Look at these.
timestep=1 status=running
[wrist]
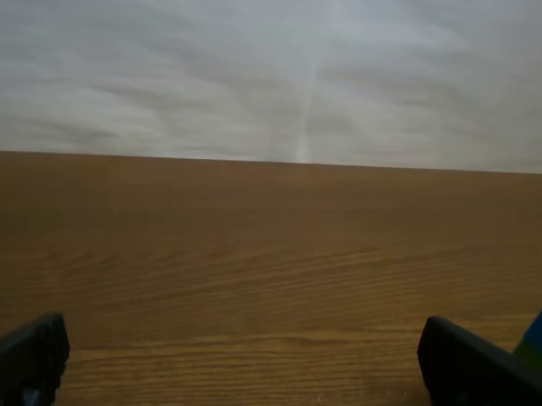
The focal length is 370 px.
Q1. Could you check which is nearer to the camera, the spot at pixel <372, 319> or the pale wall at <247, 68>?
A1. the spot at pixel <372, 319>

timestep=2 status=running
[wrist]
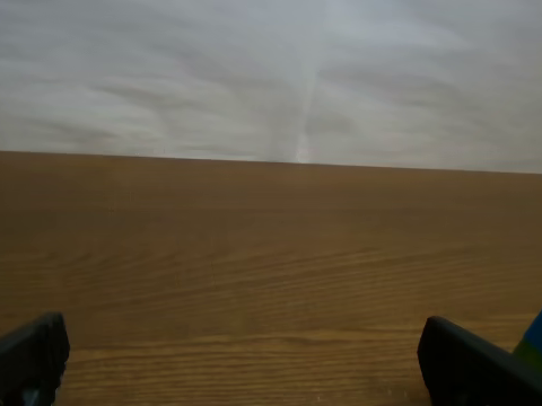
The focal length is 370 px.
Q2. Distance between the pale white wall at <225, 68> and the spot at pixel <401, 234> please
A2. 36.4 centimeters

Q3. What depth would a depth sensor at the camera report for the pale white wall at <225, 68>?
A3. 57.3 centimeters

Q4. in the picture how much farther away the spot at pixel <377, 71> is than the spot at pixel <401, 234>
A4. 11.6 centimeters

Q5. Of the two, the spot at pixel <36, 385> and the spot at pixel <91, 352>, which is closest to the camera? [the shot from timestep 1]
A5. the spot at pixel <36, 385>

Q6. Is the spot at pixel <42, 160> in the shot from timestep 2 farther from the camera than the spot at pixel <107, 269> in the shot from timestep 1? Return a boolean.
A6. true

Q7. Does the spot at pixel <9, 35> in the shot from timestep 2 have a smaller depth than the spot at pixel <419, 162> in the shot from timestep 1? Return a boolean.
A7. true

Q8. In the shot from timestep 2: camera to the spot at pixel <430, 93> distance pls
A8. 68.9 centimeters

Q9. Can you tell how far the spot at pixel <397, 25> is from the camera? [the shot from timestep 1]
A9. 60.7 centimeters

